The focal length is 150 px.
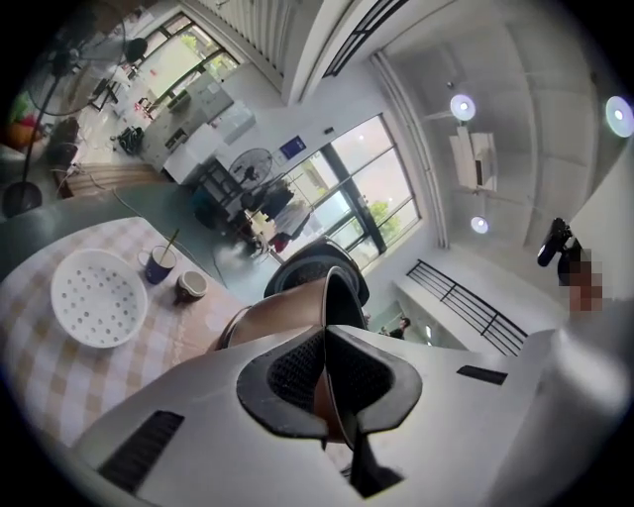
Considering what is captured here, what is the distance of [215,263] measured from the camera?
5.187 ft

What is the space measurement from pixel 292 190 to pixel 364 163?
73.08 inches

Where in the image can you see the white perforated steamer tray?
(97, 297)

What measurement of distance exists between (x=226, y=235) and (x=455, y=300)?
5.861 metres

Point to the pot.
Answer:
(287,317)

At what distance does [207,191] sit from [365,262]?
4277 mm

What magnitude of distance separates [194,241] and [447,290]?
19.604 feet

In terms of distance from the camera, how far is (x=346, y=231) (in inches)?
154.37

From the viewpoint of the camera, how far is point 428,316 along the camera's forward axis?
356.6cm

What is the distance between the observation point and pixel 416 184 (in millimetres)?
3726

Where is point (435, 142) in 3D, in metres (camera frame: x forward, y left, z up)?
(2.848, -2.958, 2.909)

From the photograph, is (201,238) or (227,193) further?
(227,193)

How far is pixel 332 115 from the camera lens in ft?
7.860

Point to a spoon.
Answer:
(172, 240)

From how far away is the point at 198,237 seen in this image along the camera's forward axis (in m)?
1.526

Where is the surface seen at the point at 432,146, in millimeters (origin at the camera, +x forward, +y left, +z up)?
(2716, -2678, 2608)

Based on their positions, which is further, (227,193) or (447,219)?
(447,219)

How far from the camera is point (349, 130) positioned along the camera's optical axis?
2624mm

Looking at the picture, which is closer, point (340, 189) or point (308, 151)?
point (308, 151)

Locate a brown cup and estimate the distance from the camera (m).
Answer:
[188, 286], 0.340 m

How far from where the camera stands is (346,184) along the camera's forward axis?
11.034 feet
